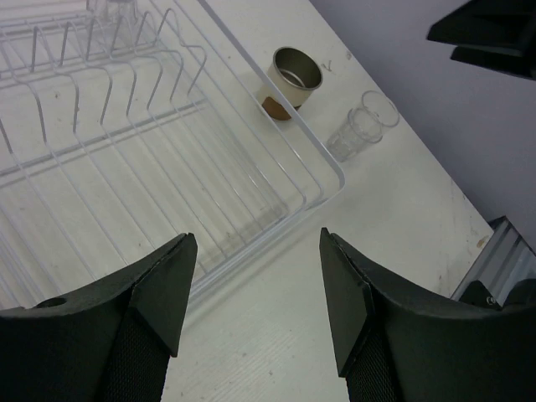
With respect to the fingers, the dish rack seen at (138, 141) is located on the left.
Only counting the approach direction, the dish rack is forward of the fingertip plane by 23.9 centimetres.
